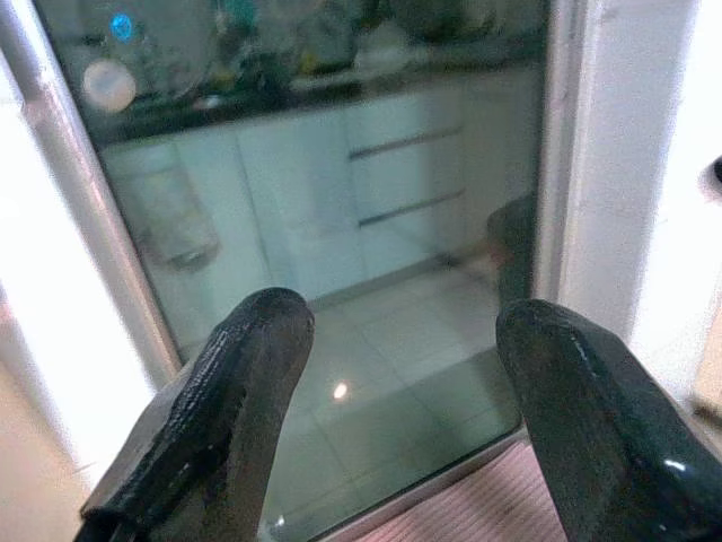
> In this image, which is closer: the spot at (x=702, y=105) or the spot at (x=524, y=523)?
the spot at (x=702, y=105)
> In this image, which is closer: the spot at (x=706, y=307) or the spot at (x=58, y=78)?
the spot at (x=58, y=78)
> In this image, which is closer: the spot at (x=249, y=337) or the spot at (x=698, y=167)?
the spot at (x=249, y=337)
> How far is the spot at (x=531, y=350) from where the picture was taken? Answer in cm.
8.6 cm
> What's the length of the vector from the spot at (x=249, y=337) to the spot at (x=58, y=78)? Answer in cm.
45.4 cm
